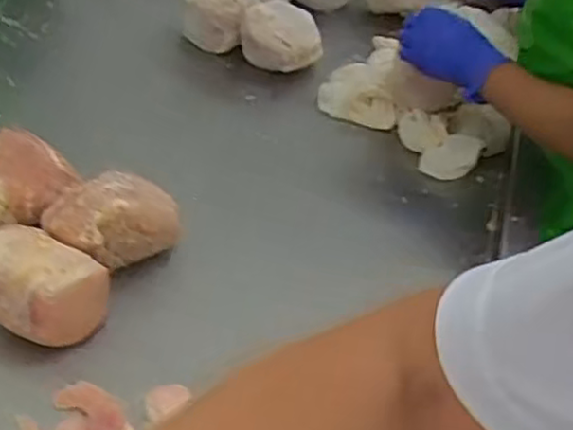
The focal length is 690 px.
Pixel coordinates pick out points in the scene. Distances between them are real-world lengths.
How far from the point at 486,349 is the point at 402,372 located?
0.152 ft

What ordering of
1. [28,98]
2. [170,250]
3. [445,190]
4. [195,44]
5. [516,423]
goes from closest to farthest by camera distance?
[516,423] → [170,250] → [445,190] → [28,98] → [195,44]

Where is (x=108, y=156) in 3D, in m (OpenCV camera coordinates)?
(-0.272, -0.089, 1.042)

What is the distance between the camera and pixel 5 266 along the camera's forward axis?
637 mm

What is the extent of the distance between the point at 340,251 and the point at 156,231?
240 mm

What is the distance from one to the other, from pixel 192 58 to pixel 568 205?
0.610 meters

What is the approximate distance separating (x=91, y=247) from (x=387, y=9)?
2.519ft

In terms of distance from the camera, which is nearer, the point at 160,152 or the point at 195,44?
the point at 160,152

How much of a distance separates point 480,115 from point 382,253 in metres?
0.237

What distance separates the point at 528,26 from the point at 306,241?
38.2 centimetres

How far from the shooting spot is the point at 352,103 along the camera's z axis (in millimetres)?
1012

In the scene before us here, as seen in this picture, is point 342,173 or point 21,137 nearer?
point 21,137

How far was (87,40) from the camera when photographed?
1.151 m

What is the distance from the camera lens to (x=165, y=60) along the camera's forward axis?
1.132 metres

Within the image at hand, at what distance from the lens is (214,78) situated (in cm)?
111.6

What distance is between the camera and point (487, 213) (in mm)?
845

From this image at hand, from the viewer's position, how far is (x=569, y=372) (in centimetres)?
27.7

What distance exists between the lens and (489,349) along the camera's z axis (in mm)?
292

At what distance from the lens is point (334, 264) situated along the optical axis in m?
0.855

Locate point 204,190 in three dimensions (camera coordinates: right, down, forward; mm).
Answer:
(-121, -35, 1011)

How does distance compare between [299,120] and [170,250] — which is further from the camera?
[299,120]

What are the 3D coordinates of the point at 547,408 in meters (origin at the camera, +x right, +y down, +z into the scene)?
(0.104, 0.078, 0.286)

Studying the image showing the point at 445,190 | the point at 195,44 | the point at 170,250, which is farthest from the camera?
the point at 195,44
